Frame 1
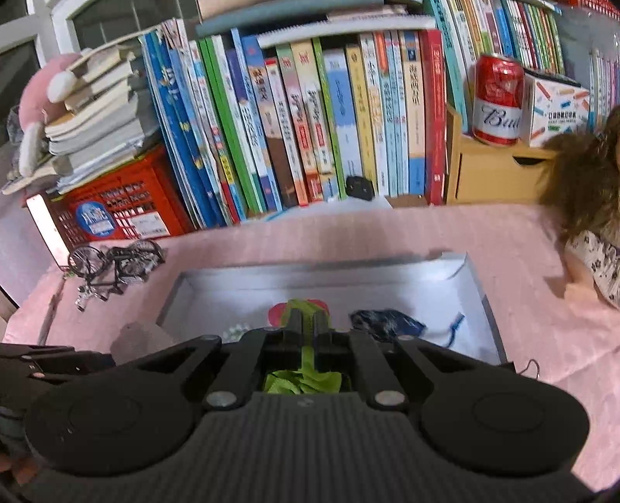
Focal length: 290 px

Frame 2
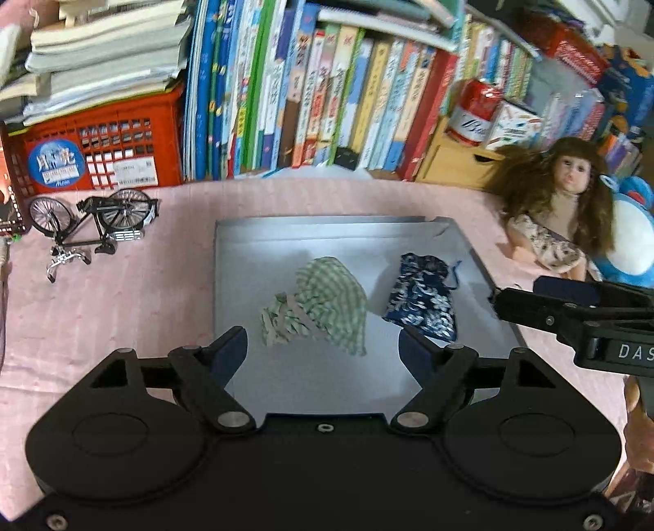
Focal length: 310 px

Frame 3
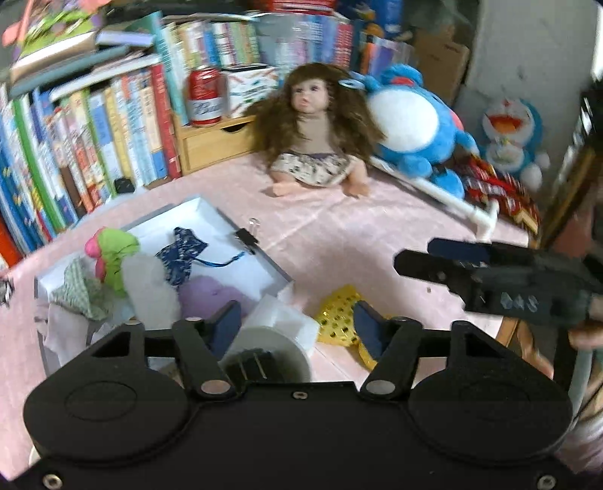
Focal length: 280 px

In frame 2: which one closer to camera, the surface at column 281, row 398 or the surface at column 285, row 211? The surface at column 281, row 398 is the nearer one.
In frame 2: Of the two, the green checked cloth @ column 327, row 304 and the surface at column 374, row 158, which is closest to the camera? Going with the green checked cloth @ column 327, row 304.
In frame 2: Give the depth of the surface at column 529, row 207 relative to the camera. It's roughly 41.4 cm from the lens.
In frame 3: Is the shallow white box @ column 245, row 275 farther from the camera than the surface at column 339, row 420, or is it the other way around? The shallow white box @ column 245, row 275 is the farther one.
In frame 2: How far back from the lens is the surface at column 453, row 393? Somewhere near 6.8 cm.
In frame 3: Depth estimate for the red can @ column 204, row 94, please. That's 43.3 cm.
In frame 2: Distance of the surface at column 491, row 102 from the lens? It's roughly 37.4 cm from the lens.
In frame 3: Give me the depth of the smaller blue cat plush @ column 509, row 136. Looks like 46.8 cm.
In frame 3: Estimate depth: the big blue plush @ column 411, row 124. It's roughly 44.0 cm from the lens.
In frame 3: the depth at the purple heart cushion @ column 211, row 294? Roughly 27.4 cm.
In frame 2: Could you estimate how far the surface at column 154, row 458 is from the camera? 4.2 cm.
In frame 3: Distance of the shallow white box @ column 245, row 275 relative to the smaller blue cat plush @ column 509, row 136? About 61.0 cm apart.
